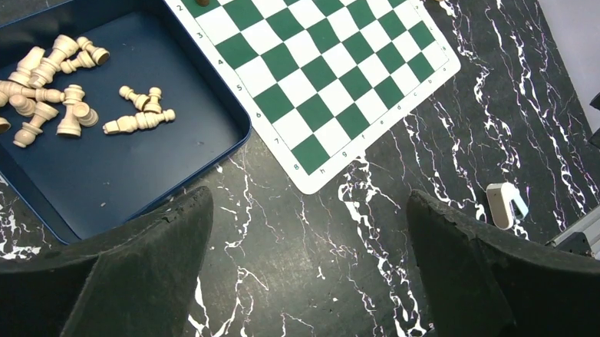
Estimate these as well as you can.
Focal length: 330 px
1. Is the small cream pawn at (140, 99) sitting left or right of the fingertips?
left
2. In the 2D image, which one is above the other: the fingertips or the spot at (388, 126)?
the spot at (388, 126)
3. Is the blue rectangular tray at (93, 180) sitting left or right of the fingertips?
left
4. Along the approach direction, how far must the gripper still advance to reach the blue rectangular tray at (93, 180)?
9.8 cm
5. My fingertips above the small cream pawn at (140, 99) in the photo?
no
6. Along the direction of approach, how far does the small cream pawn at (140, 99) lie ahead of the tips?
16.7 cm
